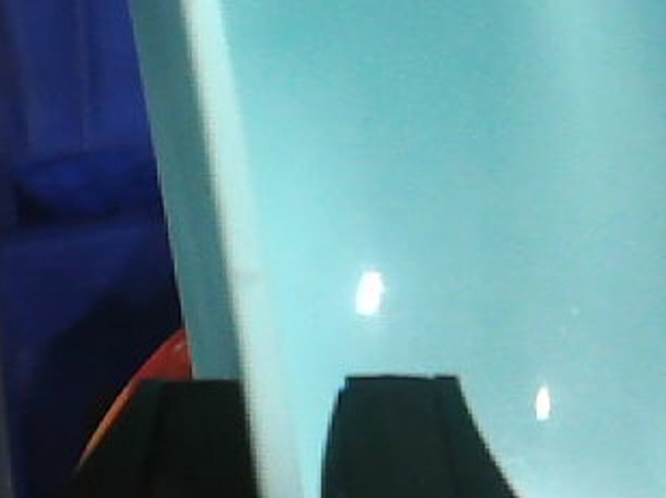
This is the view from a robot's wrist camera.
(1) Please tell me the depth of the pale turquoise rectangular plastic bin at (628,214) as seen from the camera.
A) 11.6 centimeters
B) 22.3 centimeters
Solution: B
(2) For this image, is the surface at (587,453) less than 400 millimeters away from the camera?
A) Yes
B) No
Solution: A
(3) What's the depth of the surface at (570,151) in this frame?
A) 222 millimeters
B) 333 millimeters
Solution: A
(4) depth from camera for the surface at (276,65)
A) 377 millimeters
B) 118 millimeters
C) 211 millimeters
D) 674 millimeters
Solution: C
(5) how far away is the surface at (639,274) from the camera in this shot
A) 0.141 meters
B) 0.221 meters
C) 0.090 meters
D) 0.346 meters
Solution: B
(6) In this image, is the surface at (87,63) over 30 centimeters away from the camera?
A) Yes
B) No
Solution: A
